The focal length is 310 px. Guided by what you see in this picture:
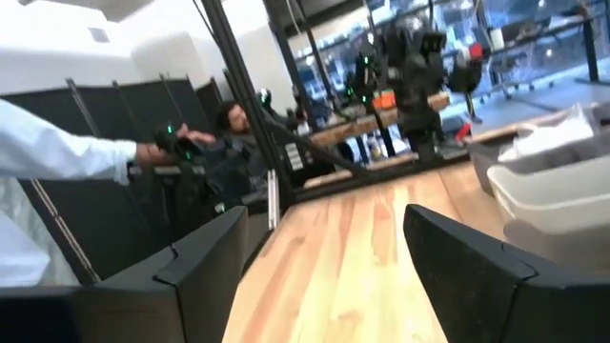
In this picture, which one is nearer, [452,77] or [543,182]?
[543,182]

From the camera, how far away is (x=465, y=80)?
1.725 feet

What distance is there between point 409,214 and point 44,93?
3.217 meters

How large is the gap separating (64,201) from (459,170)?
2571 millimetres

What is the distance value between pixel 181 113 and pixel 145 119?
626 mm

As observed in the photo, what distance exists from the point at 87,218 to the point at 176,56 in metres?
2.705

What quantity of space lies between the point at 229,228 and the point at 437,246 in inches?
2.28

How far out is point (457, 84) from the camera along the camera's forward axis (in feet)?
1.754

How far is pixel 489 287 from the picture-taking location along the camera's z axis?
66 millimetres

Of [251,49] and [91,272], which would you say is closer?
[91,272]

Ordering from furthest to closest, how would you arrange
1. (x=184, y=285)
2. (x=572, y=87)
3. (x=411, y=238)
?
(x=572, y=87)
(x=411, y=238)
(x=184, y=285)

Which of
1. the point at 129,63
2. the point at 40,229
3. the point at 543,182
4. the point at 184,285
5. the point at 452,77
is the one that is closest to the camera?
the point at 184,285

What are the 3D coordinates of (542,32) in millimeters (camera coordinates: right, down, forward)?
(2908, -1671, 3744)

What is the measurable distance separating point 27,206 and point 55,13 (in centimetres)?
259.9

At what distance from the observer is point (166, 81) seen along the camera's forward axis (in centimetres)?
376.3

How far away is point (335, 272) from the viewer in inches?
18.39

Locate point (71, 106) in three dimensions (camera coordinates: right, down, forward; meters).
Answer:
(-1.987, -0.547, 2.635)

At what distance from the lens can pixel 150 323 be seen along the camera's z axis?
5.0cm

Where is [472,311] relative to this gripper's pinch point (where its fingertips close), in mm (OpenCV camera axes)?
(29, 15, -37)

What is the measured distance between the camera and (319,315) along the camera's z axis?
389 mm

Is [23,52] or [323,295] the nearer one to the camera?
[323,295]

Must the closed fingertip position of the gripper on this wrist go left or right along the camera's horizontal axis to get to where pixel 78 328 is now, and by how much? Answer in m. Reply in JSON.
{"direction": "left", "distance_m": 0.037}

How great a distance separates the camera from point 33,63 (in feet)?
10.061

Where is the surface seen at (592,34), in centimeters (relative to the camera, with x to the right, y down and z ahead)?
(339.5, -159.3, 363.3)

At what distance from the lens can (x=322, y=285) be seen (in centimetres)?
44.8

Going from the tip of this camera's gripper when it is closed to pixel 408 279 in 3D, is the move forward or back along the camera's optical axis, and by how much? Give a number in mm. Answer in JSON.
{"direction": "forward", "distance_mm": 286}

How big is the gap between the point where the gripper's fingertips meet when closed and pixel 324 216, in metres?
0.577
